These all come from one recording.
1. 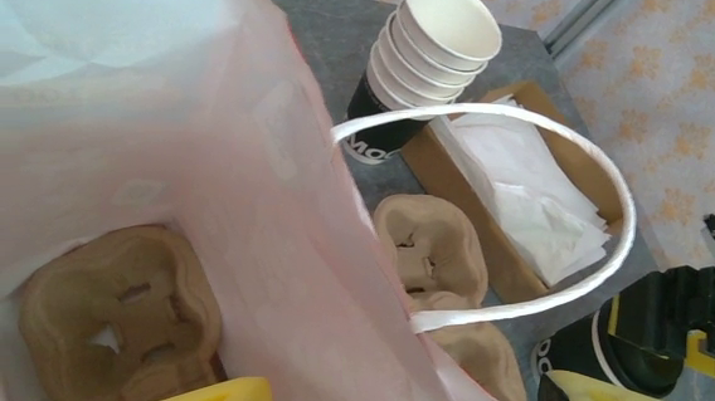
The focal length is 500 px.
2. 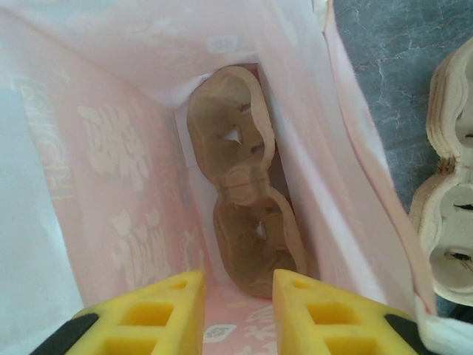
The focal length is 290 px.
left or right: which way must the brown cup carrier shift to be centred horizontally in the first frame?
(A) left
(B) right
(B)
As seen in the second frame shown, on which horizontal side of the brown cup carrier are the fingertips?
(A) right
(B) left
(B)
